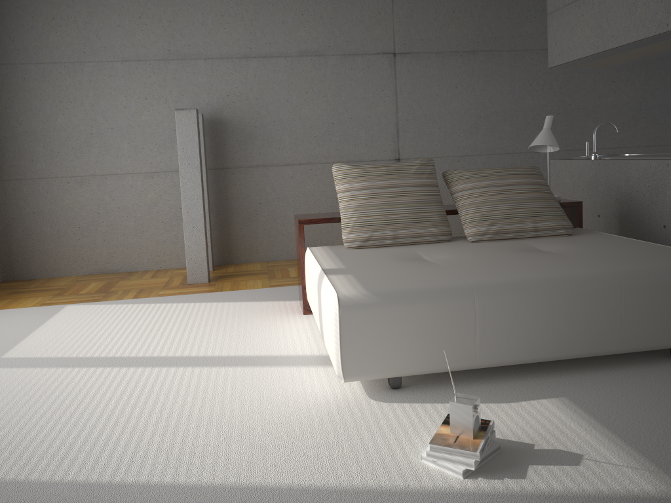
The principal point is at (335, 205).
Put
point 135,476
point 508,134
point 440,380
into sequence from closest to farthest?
1. point 135,476
2. point 440,380
3. point 508,134

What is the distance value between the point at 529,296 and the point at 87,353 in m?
2.70

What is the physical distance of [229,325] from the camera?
416 cm

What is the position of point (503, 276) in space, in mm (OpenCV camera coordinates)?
(857, 362, 2953)

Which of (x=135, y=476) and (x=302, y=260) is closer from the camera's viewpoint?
(x=135, y=476)

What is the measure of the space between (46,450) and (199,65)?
4.72 m

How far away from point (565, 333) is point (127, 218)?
4.95 meters

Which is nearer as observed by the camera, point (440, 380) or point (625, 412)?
point (625, 412)

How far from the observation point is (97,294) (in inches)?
212

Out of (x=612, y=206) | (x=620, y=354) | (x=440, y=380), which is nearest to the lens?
(x=440, y=380)

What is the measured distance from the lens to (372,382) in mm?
2980

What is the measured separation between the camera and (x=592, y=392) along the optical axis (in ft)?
8.96

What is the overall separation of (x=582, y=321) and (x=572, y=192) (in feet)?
10.2

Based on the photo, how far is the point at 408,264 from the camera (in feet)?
11.1

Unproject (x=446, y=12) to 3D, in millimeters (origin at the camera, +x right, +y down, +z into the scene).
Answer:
(1290, -2244, 6730)

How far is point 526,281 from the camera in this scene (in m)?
2.88

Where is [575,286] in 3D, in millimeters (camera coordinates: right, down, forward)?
(1196, 405, 2886)

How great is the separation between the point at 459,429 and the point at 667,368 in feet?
4.82

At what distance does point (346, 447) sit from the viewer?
2.33 m

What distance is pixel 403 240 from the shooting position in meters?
4.04

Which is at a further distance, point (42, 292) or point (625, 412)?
point (42, 292)

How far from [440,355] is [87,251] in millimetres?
4824

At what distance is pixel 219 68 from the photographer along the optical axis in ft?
21.1
